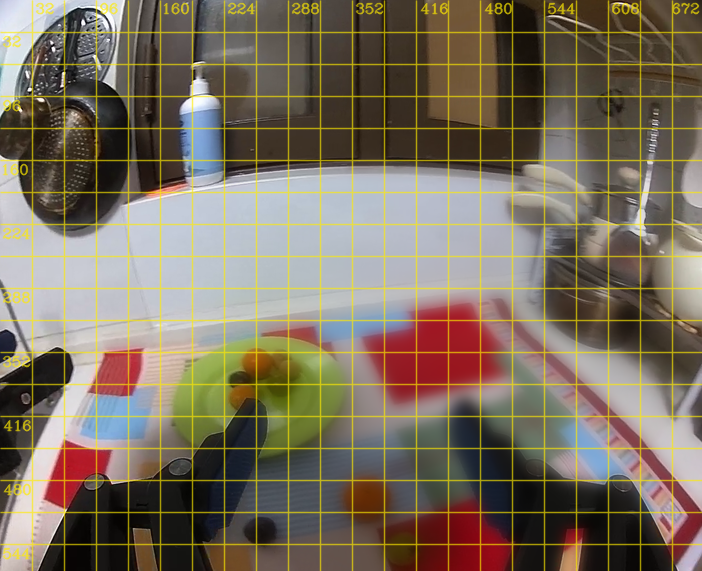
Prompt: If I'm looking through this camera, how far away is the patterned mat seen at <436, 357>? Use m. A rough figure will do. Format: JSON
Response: {"estimate_m": 0.45}

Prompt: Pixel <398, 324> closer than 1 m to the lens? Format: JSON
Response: {"estimate": true}

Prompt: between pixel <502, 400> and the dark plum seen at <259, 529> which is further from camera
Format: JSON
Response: {"estimate": "pixel <502, 400>"}

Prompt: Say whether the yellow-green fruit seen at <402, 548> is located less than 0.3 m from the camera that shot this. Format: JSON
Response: {"estimate": true}

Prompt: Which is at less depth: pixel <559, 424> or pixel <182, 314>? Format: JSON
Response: {"estimate": "pixel <559, 424>"}

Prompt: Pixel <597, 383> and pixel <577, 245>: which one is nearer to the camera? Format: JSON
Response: {"estimate": "pixel <597, 383>"}

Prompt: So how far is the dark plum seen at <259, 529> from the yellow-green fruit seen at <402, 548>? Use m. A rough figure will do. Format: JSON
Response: {"estimate_m": 0.12}

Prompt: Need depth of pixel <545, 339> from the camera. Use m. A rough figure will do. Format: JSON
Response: {"estimate_m": 0.49}

